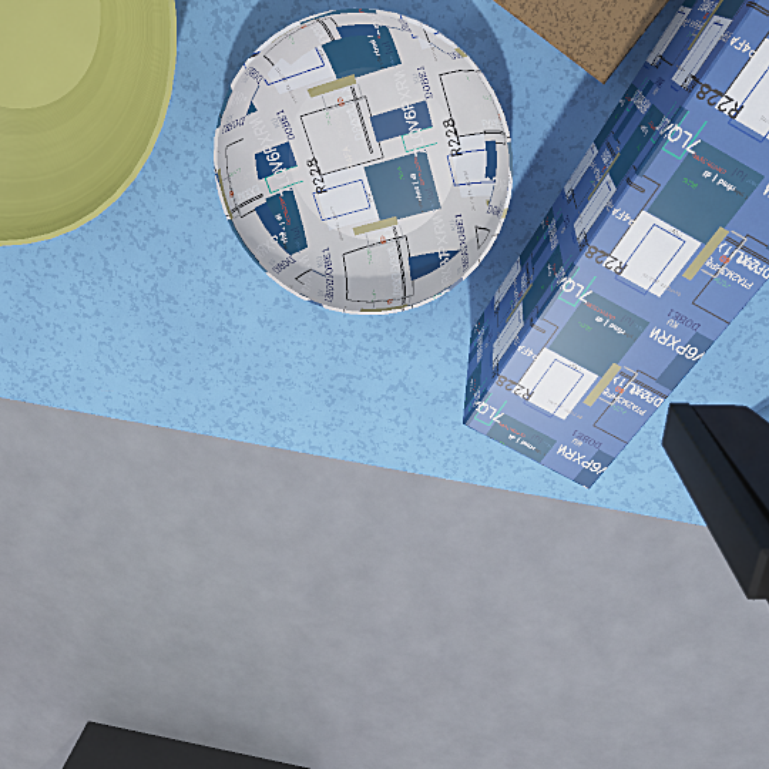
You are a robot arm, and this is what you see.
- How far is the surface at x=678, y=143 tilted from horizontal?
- 0 deg
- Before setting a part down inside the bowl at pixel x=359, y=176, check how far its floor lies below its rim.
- 3.3 cm
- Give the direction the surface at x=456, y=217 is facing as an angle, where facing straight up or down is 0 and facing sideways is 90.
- 36 deg
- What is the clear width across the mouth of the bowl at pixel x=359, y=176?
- 12.5 cm
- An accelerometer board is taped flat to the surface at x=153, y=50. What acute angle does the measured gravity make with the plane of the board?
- 47 deg
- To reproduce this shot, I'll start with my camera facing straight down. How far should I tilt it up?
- 30 deg
